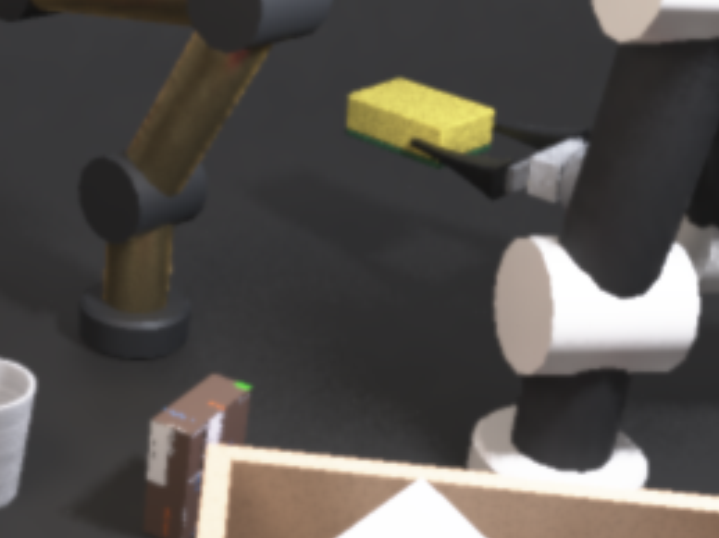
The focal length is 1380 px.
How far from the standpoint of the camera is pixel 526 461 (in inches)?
39.06

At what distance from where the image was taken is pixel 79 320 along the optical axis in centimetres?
113.8

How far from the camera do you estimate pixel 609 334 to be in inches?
36.55

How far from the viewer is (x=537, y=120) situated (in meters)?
1.85

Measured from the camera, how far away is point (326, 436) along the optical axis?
3.451 feet

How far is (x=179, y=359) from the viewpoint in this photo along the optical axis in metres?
1.13

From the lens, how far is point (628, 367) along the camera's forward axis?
960mm

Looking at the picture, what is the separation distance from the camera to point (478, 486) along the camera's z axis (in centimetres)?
70.3
